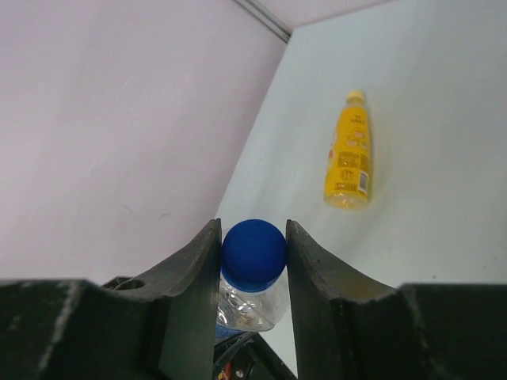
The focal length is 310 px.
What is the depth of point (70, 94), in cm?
66.6
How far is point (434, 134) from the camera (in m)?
0.451
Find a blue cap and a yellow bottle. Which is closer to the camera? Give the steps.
Blue cap: at (254, 247), depth ≈ 13.2 cm
Yellow bottle: at (349, 168), depth ≈ 47.9 cm
Depths: 13.2 < 47.9
Answer: blue cap
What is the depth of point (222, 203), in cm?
86.2
